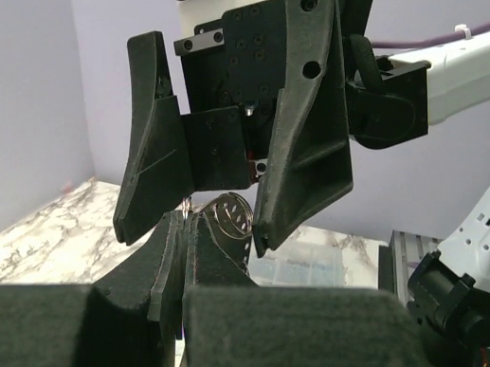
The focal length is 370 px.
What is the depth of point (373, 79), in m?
0.261
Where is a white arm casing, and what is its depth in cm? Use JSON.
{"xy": [466, 71], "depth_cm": 28.7}
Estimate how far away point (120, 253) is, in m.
0.695
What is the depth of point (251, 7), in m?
0.189
